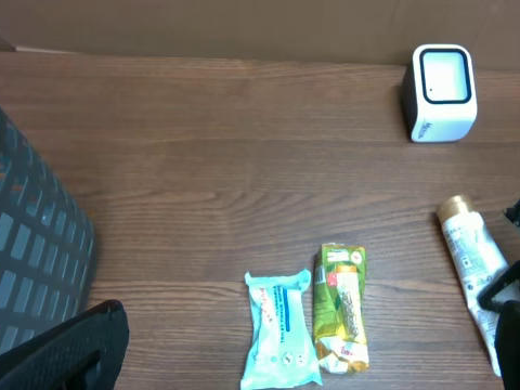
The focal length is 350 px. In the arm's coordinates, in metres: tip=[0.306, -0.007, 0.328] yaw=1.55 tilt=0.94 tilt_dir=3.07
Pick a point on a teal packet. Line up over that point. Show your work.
Teal packet: at (281, 367)
Spot straight below the gripper: (281, 363)
Gap right in the picture ≈ 0.000 m
Gap up in the picture ≈ -0.004 m
Picture right, in the arm's axes = (cos(yaw), sin(yaw)) = (cos(1.55), sin(1.55)) = (0.021, 1.000)
Picture up, in the arm's axes = (-sin(yaw), cos(yaw)) = (-1.000, 0.021)
Move = gap right * picture right + gap up * picture up = 0.000 * (0.021, 1.000) + (-0.004) * (-1.000, 0.021) = (0.004, 0.000) m
New position = tip + move = (0.306, -0.007) + (0.004, 0.000) = (0.310, -0.007) m
Length of the move = sqrt(0.004^2 + 0.000^2) = 0.004 m
Lined up before the move (within 0.02 m)? 0.004 < 0.02, so yes
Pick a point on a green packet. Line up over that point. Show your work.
Green packet: at (341, 260)
Spot straight below the gripper: (281, 363)
Gap right in the picture ≈ 0.064 m
Gap up in the picture ≈ 0.106 m
Picture right, in the arm's axes = (cos(yaw), sin(yaw)) = (cos(1.55), sin(1.55)) = (0.021, 1.000)
Picture up, in the arm's axes = (-sin(yaw), cos(yaw)) = (-1.000, 0.021)
Move = gap right * picture right + gap up * picture up = 0.064 * (0.021, 1.000) + 0.106 * (-1.000, 0.021) = (-0.105, 0.066) m
New position = tip + move = (0.306, -0.007) + (-0.105, 0.066) = (0.201, 0.059) m
Length of the move = sqrt((-0.105)^2 + 0.066^2) = 0.124 m
Lined up before the move (within 0.02 m)? 0.124 >= 0.02, so no
